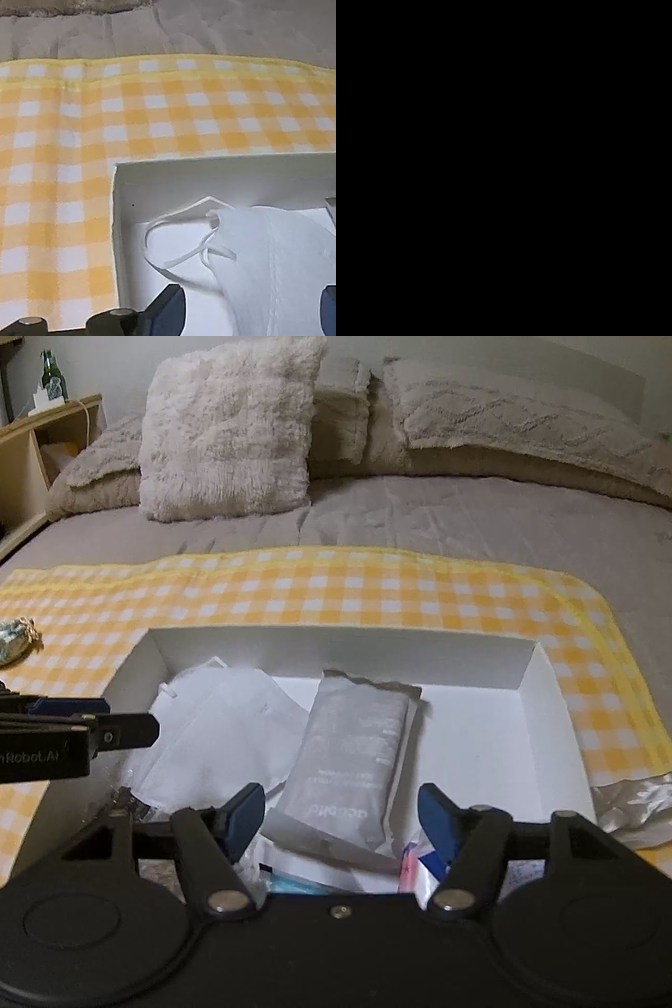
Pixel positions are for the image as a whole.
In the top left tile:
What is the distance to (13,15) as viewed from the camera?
526 mm

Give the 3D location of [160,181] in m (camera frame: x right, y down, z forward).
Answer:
(-0.004, 0.008, 0.254)

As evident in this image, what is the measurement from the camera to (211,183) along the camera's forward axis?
10.33 inches

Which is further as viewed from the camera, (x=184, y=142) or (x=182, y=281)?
(x=184, y=142)

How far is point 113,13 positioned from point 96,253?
389 millimetres

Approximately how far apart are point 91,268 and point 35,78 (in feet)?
0.731

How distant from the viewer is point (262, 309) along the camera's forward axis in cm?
18.9

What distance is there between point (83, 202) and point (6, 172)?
0.070 meters

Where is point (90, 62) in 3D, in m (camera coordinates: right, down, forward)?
(-0.084, -0.111, 0.423)

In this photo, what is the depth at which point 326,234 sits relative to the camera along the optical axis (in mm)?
252

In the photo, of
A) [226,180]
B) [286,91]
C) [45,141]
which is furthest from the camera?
[286,91]

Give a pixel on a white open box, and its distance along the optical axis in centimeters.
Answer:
[299,175], 27.1 centimeters

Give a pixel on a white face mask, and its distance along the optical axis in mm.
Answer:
[283,280], 205 mm

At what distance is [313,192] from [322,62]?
26.3cm

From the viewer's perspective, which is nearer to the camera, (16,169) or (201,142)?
(16,169)

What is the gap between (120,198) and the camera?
248 mm

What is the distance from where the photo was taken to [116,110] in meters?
0.365

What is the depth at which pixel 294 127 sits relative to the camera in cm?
36.5

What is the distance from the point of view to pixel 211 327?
0.216 metres
